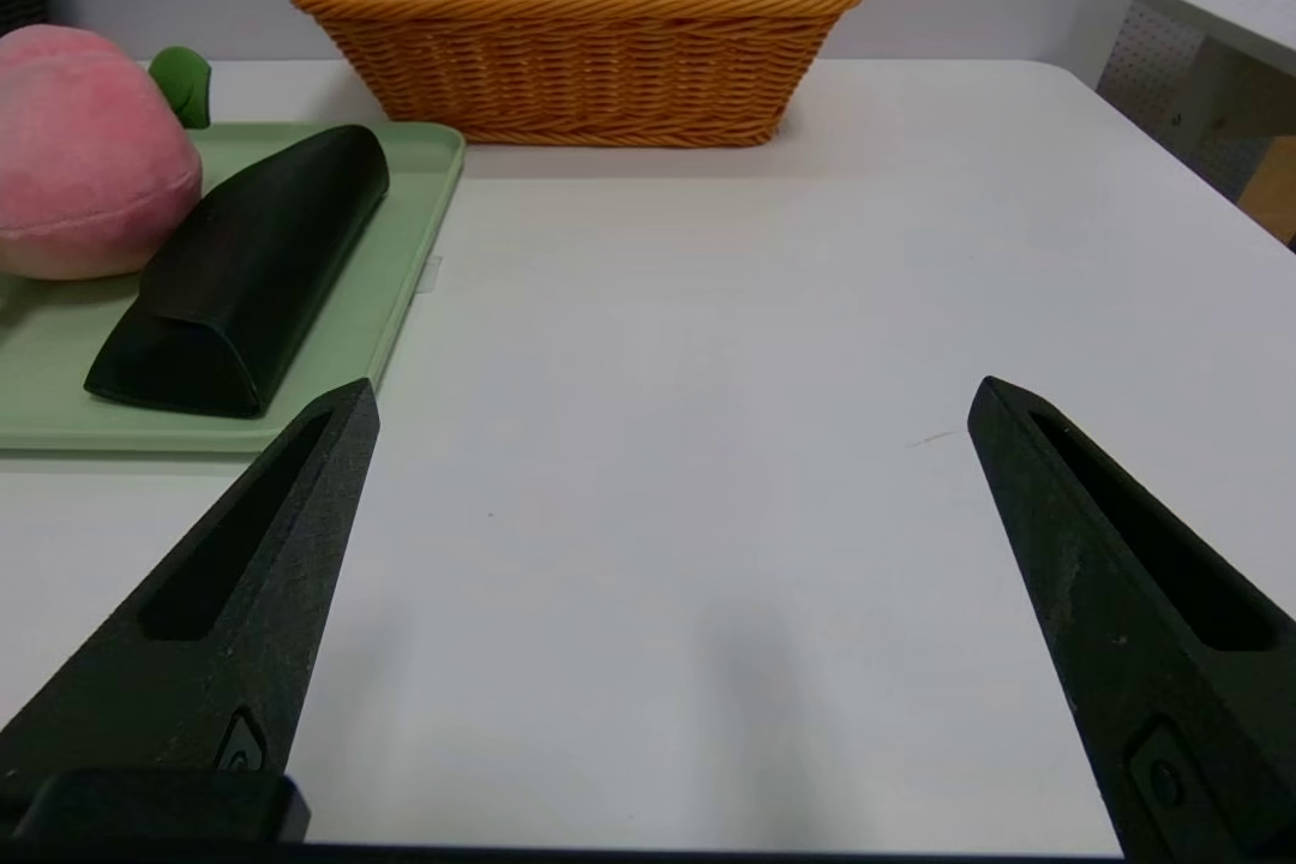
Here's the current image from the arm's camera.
What gripper opening do I need for the black case located at [245, 271] (cm)? Answer: Around 6.7 centimetres.
In this picture, how far from the camera is the black case located at [245, 271] (cm)? Answer: Around 27.8 centimetres.
Using depth, how far is the peach located at [45, 181] from the green tray located at [335, 361] (cm)? Answer: Around 12.2 centimetres.
